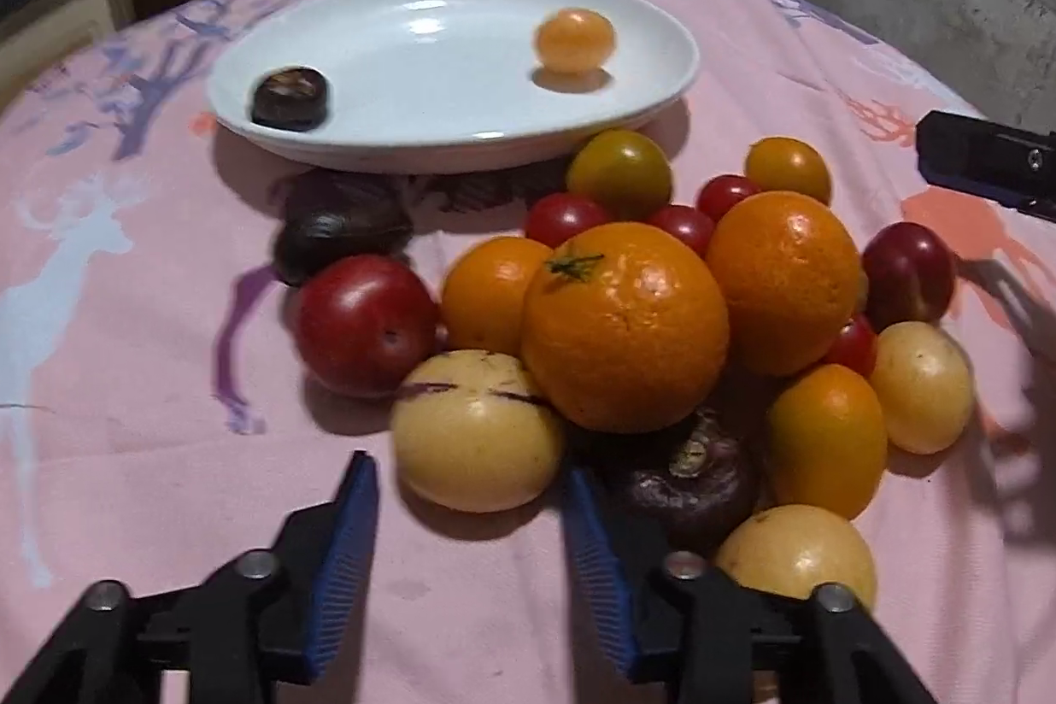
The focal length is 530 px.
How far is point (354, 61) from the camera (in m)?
0.281
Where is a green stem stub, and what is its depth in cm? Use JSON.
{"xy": [577, 269], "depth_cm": 10.0}
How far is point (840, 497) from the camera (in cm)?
9.6
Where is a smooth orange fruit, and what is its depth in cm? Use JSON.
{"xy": [625, 315], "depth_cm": 9.5}
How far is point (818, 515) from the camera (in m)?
0.085
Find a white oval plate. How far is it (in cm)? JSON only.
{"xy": [425, 61], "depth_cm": 27.6}
